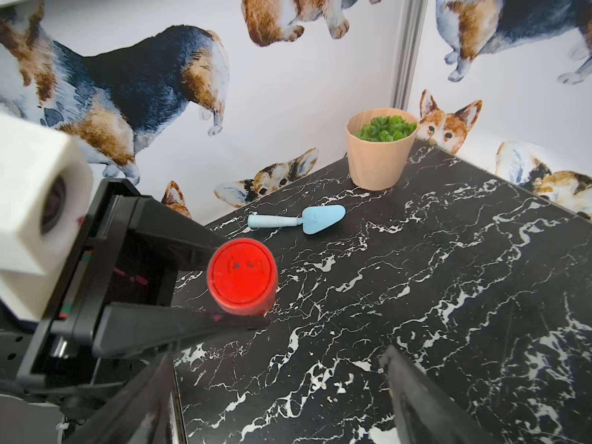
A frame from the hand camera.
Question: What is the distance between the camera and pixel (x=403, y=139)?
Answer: 455 millimeters from the camera.

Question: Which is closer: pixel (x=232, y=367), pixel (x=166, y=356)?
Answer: Pixel (x=166, y=356), by the look of it.

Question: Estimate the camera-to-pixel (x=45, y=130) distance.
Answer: Looks like 61 millimeters.

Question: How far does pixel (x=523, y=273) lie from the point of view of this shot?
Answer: 402 millimeters or so.

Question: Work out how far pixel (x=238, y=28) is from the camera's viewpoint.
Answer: I'd say 424 millimeters.

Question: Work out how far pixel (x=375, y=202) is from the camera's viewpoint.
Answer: Maybe 538 millimeters.

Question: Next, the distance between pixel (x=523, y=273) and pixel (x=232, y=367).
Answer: Best guess: 460 millimeters.

